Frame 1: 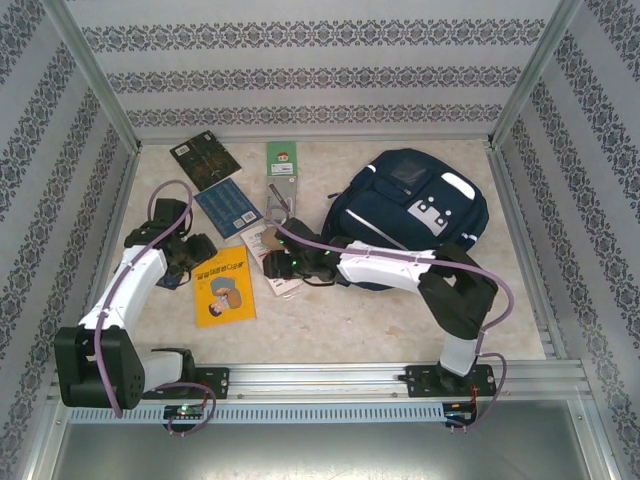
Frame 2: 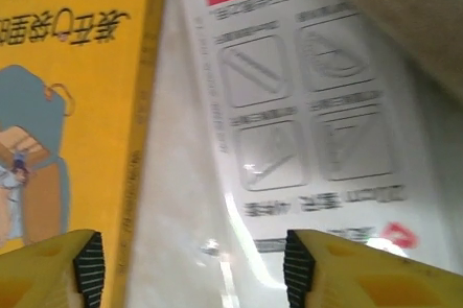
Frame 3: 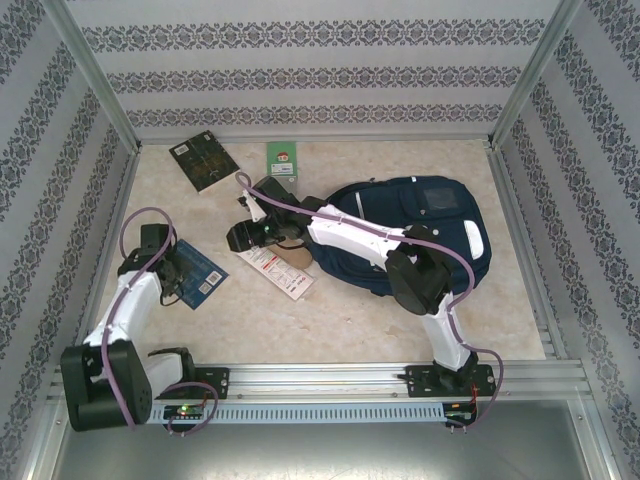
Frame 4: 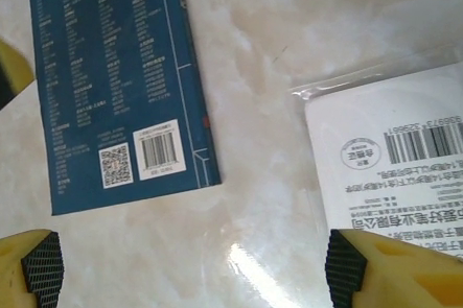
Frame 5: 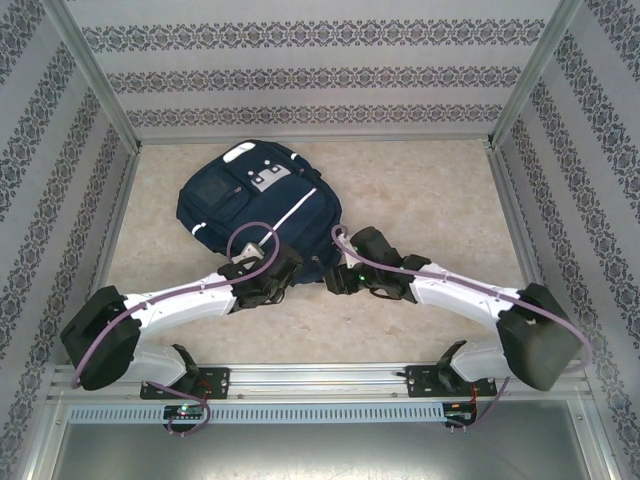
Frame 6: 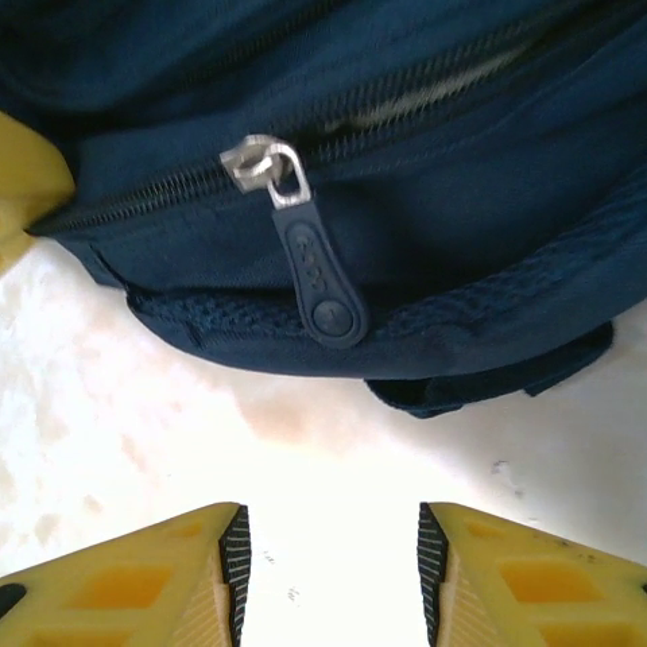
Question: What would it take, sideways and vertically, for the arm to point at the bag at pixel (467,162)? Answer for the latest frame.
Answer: 1.1 inches right and 2.2 inches up

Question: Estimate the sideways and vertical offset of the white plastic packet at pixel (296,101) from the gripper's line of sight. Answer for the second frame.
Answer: 1.5 inches right and 0.2 inches up

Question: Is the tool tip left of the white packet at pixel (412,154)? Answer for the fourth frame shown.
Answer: yes

